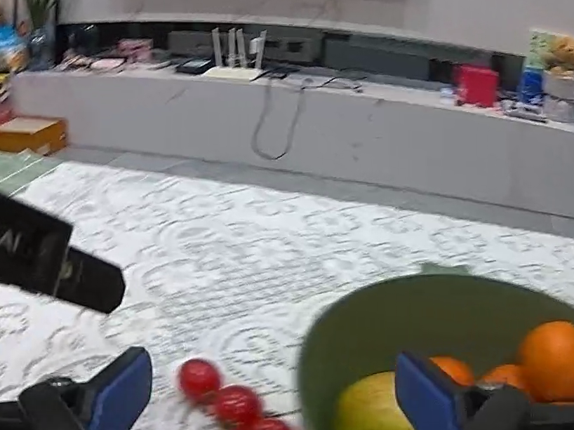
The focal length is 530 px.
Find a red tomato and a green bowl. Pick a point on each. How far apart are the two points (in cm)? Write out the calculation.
Red tomato: pixel (238, 407), depth ≈ 28.8 cm
Green bowl: pixel (471, 318), depth ≈ 31.1 cm
Gap in the image plane ≈ 15.1 cm
Depth gap = 31.1 - 28.8 = 2.3 cm
Distance = √(gap in the image plane² + depth gap²) = √(15.1² + 2.3²) = 15.3 cm
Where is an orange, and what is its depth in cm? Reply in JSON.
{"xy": [557, 356], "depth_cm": 25.4}
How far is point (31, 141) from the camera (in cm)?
190.2
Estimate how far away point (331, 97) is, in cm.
171.8
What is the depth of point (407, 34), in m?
1.796
